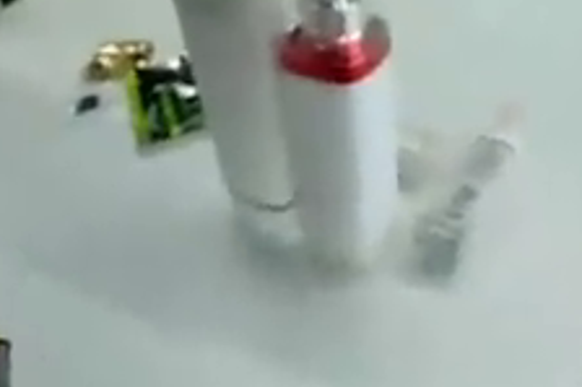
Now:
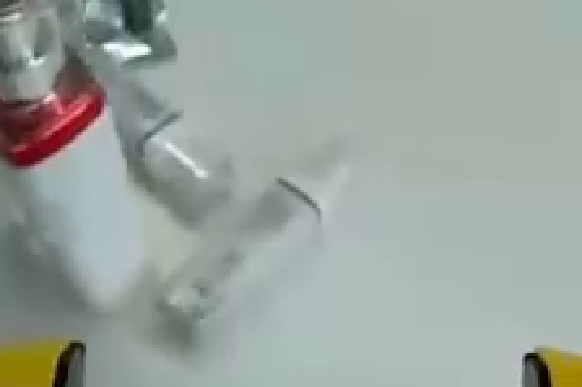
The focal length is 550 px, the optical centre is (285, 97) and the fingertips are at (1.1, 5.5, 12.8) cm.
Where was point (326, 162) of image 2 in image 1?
[503, 124]
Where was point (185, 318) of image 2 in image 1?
[446, 242]
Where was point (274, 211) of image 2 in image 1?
[487, 158]
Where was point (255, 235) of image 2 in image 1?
[479, 175]
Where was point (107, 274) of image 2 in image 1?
[371, 226]
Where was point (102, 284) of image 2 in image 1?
[367, 236]
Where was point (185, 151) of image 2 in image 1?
[395, 135]
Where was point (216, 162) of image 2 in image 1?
[423, 136]
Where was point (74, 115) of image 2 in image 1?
[378, 45]
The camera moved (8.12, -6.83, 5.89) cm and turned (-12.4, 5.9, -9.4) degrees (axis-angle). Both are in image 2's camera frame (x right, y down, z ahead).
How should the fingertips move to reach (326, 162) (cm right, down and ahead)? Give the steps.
Same point in image 1: (503, 124)
Lens distortion: large, but it mostly cancels out here
Without the rotation = (503, 124) rotated by (12.4, -5.9, 9.4) degrees = (444, 36)
Shift in y = 36 − 162 = -126 px
Pixels from centre = 36 − 97 = -61 px
Depth = (focal length × move down − pixels from centre × move ahead) ÷ shift = (550 × (-6.83) − (-61) × 5.89) ÷ (-126) = (-3756.5 − (-359.29)) ÷ (-126) = -3397.21 ÷ (-126) = 27.0 cm
Right of the camera = (x − centre x) × depth ÷ focal length = (326 − 285) × 27.0 ÷ 550 = 2.0 cm
Down from the camera = (y − centre y) × depth ÷ focal length = (162 − 97) × 27.0 ÷ 550 = 3.2 cm
From the fingertips = (right, down, depth) − fingertips = (2.0, 3.2, 27.0) − (1.1, 5.5, 12.8) = (0.9, -2.3, 14.2) cm
Between the fingers? no
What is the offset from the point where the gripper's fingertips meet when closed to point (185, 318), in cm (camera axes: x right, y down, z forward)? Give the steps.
Same point in image 1: (446, 242)
Lens distortion: large, but it mostly cancels out here
Without the rotation = (446, 242) rotated by (12.4, -5.9, 9.4) degrees = (367, 137)
Shift in x = 367 − 185 = 182 px
Pixels from centre = 367 − 285 = 82 px
Depth = (focal length × move right − pixels from centre × move ahead) ÷ shift = (550 × 8.12 − 82 × 5.89) ÷ 182 = (4466 − 482.98) ÷ 182 = 3983.02 ÷ 182 = 21.9 cm
Right of the camera ≈ -4.3 cm
Down from the camera ≈ 9.4 cm
From the fingertips = (right, down, depth) − fingertips = (-4.3, 9.4, 21.9) − (1.1, 5.5, 12.8) = (-5.4, 3.9, 9.1) cm
Between the fingers? no
